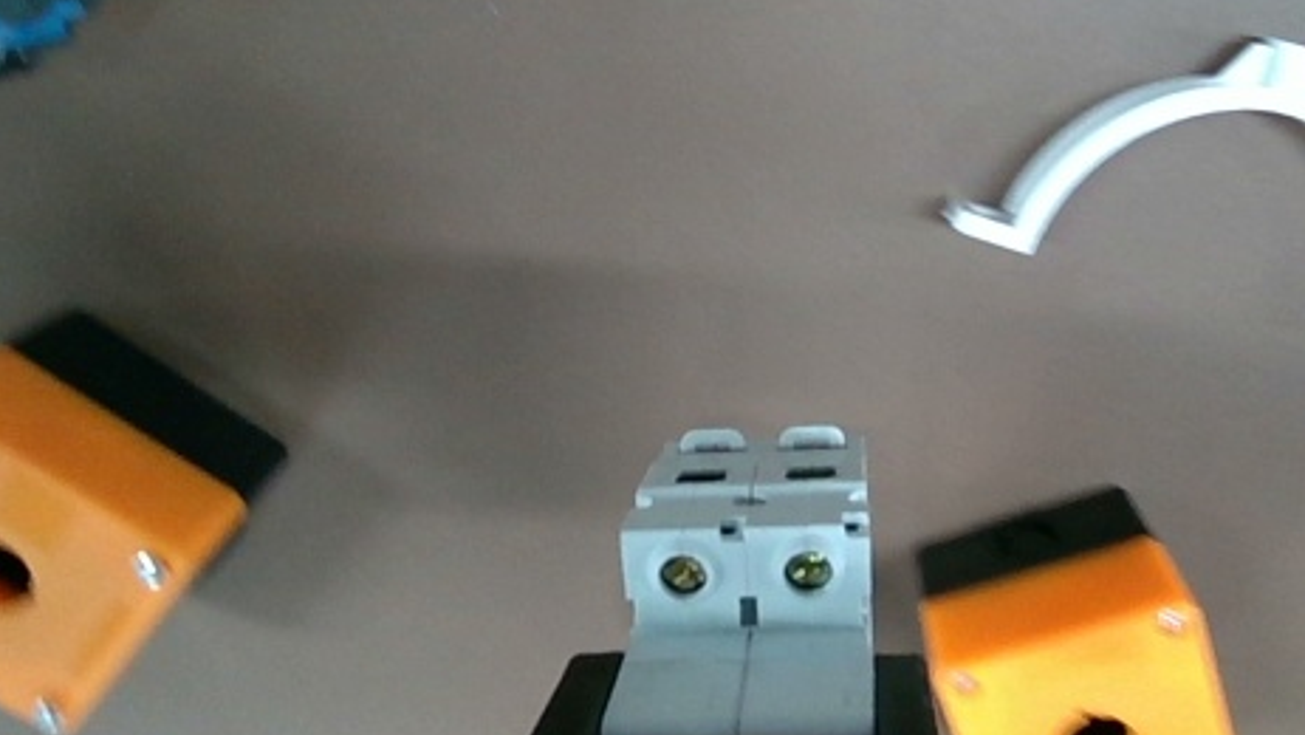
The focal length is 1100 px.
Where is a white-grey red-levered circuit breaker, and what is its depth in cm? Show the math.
Pixel: (738, 719)
Endpoints: (606, 712), (874, 705)
Apparent size = √((874 − 606)² + (712 − 705)²) = 268 px
Actual size ≈ 3.5 cm
Distance = focal length × actual size ÷ apparent size = 1100 × 3.5 ÷ 268 = 14.4 cm
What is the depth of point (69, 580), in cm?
27.7
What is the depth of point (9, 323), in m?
0.322
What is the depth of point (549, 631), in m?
0.362
